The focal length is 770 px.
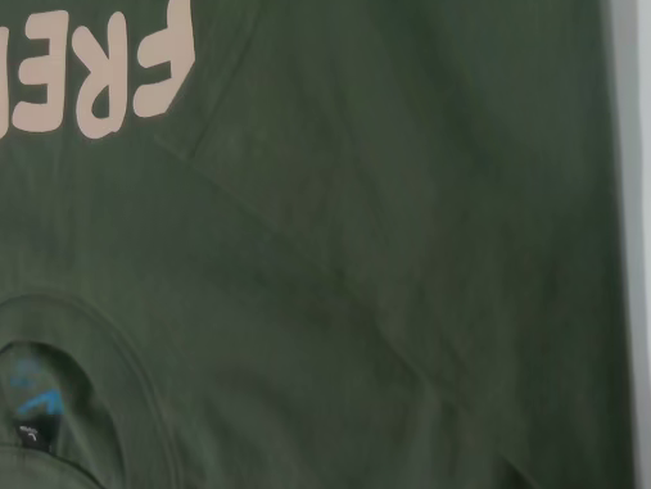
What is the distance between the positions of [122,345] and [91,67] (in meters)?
0.12

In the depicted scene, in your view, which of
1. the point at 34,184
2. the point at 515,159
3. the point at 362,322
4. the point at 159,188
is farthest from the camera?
the point at 34,184

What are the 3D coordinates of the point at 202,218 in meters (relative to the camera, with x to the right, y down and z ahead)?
(-0.045, -0.009, 0.289)

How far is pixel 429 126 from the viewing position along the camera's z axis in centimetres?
22.6

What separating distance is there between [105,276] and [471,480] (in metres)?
0.17

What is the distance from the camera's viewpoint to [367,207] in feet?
0.79

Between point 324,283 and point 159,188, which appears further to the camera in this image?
point 159,188

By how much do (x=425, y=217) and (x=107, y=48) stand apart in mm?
173

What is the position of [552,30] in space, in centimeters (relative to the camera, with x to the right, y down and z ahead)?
(6.2, -5.9, 21.1)

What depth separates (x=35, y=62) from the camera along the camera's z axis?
1.171 ft

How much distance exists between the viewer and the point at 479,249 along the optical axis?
0.21 m

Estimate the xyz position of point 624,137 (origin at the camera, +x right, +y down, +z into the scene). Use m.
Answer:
(0.078, -0.028, 0.199)

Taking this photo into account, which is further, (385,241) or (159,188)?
(159,188)

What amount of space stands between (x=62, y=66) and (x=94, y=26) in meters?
0.03

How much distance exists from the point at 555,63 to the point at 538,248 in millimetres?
51

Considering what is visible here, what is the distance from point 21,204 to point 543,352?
0.817 ft

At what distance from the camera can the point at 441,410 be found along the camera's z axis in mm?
224

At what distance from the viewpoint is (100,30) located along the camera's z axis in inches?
13.04

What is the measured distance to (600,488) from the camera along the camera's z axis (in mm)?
197

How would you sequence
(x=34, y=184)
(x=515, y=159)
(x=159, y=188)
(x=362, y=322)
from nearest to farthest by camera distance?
(x=515, y=159) < (x=362, y=322) < (x=159, y=188) < (x=34, y=184)

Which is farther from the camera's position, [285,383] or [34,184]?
[34,184]

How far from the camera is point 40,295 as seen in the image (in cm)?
34.0

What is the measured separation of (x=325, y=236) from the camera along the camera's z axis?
253mm
